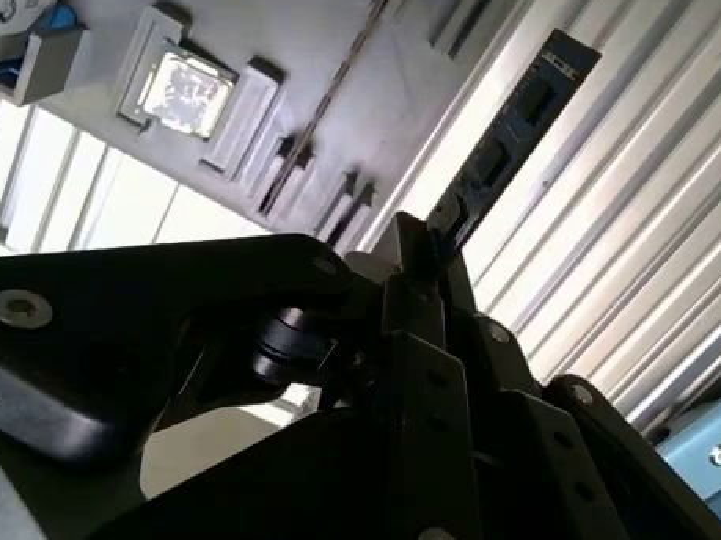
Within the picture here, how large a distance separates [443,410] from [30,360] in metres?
0.051

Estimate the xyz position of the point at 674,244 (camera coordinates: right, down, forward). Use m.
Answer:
(0.168, -0.014, 0.323)

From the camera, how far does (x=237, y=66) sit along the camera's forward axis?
29.0 centimetres

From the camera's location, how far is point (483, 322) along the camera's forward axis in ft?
0.413

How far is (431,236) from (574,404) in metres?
0.054

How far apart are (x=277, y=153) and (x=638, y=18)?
0.178 metres

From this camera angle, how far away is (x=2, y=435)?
0.069 metres

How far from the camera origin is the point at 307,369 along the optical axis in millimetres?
107

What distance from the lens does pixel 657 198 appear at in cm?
31.2

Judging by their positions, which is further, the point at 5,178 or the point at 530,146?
the point at 5,178

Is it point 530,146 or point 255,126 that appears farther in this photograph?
point 255,126

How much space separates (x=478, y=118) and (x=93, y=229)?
21.2cm

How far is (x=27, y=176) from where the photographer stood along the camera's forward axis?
0.329m

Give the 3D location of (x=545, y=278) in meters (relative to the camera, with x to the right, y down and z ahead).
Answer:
(0.102, 0.005, 0.338)

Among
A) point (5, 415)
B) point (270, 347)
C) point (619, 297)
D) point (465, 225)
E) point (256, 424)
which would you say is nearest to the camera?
point (5, 415)

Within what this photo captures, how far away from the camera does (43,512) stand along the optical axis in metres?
0.064

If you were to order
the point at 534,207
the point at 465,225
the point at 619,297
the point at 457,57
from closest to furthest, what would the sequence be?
1. the point at 465,225
2. the point at 457,57
3. the point at 534,207
4. the point at 619,297

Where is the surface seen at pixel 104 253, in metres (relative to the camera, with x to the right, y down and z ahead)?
(-0.036, -0.002, 0.088)

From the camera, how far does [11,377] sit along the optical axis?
0.067m

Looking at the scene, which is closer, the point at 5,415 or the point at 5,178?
the point at 5,415

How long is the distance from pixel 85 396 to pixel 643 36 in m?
0.290

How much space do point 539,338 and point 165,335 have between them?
1.003 ft

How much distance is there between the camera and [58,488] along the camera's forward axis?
0.220ft
